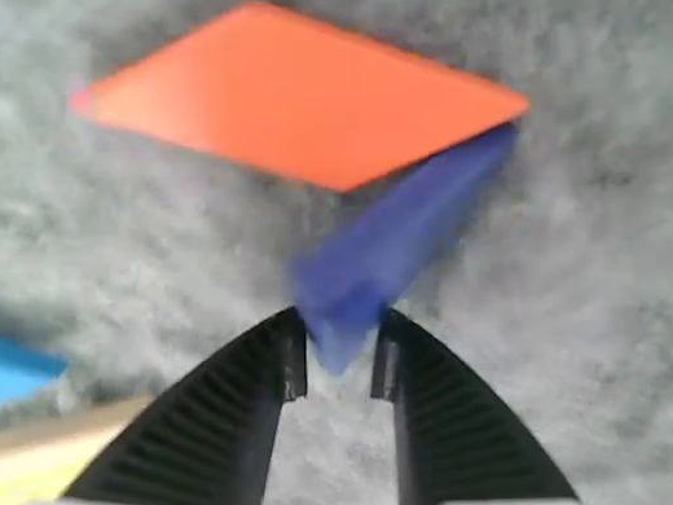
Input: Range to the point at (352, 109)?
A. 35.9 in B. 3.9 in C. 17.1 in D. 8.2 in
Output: B
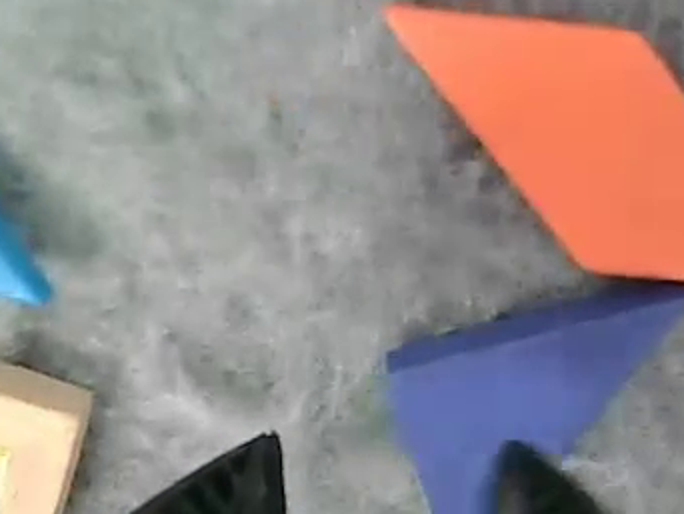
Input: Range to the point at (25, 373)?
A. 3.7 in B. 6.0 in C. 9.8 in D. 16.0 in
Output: B
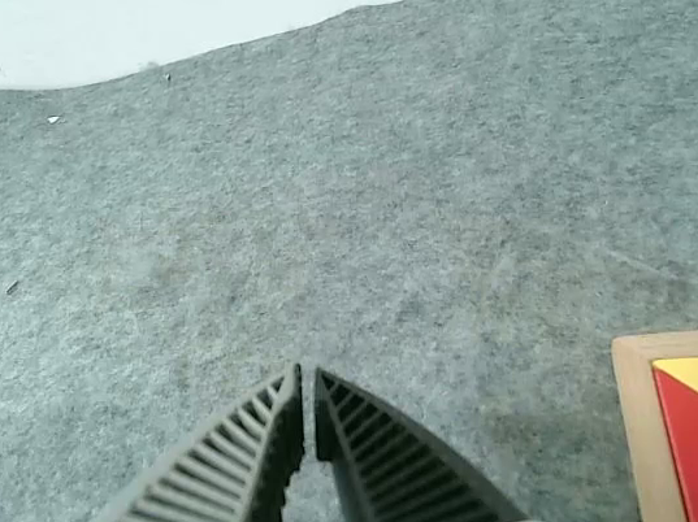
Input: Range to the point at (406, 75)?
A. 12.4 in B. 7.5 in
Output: A
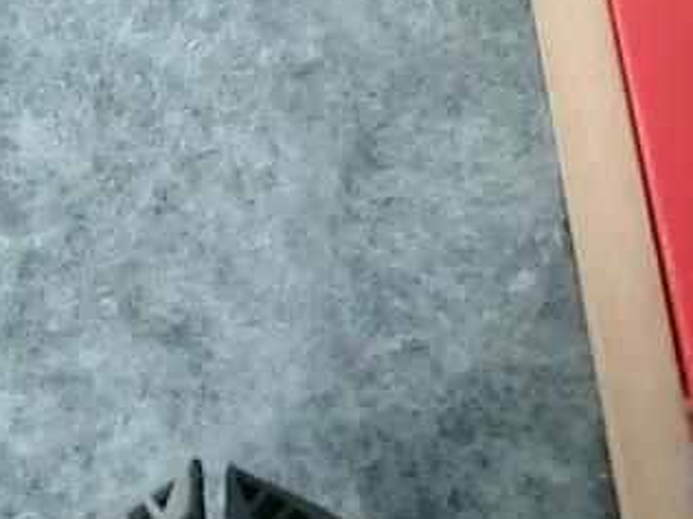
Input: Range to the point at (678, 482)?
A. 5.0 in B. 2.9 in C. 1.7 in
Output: A
